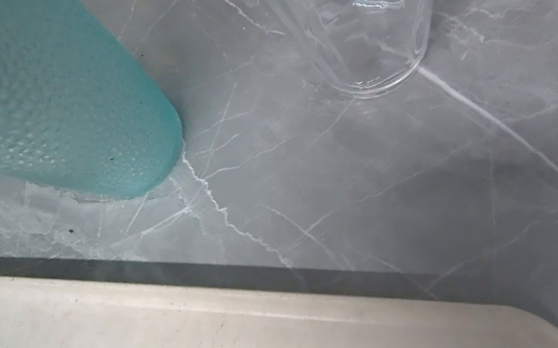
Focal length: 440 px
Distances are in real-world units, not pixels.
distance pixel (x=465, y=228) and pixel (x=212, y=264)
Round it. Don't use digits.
Twelve centimetres
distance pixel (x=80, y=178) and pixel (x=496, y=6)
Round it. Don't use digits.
Twenty-one centimetres
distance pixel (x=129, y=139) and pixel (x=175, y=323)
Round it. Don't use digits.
Eight centimetres
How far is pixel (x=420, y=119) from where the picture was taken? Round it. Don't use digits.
Twenty centimetres
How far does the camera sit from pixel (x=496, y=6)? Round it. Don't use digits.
Twenty centimetres
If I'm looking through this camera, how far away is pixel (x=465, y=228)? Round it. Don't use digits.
Eighteen centimetres
